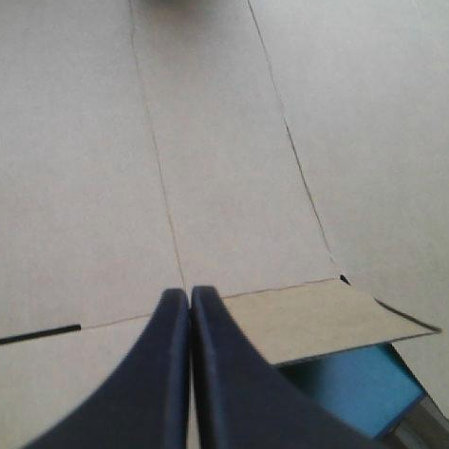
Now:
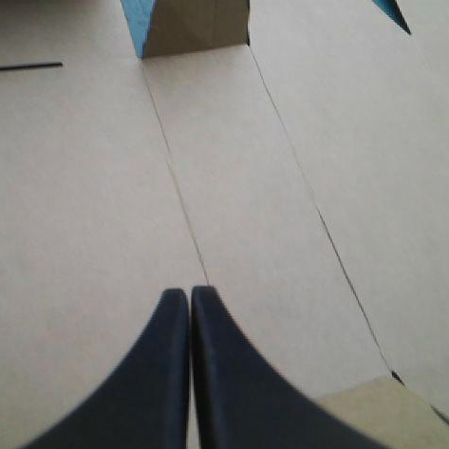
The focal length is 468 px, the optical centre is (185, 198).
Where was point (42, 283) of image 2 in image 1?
[2, 252]
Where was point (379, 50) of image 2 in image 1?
[303, 30]
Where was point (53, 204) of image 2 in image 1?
[8, 183]
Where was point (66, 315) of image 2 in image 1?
[31, 278]
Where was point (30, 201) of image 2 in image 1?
out of view
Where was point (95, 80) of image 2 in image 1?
[39, 79]
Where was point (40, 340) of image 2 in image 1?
[5, 304]
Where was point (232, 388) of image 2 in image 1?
on the gripper
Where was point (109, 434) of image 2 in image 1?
on the gripper
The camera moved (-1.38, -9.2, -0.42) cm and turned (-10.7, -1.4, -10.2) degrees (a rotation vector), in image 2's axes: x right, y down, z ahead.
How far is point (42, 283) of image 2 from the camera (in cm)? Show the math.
In image 1: (2, 252)
Lens distortion: small
Without the rotation = (2, 252) rotated by (10.7, 1.4, 10.2) degrees = (16, 133)
Disparity in y = 133 - 283 = -150 px
Pixels from centre = 133 - 198 = -65 px
Depth = (focal length * move down - pixels from centre * move ahead) / disparity = (468 * (-9.2) - (-65) * (-0.42)) / (-150) = (-4305.6 - 27.3) / (-150) = -4332.9 / (-150) = 28.9 cm
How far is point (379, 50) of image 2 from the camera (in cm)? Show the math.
In image 1: (303, 30)
Lens distortion: small
Without the rotation = (303, 30) rotated by (10.7, 1.4, 10.2) degrees = (365, -50)
Disparity in y = -50 - 50 = -100 px
Pixels from centre = -50 - 198 = -248 px
Depth = (focal length * move down - pixels from centre * move ahead) / disparity = (468 * (-9.2) - (-248) * (-0.42)) / (-100) = (-4305.6 - 104.16) / (-100) = -4409.76 / (-100) = 44.1 cm
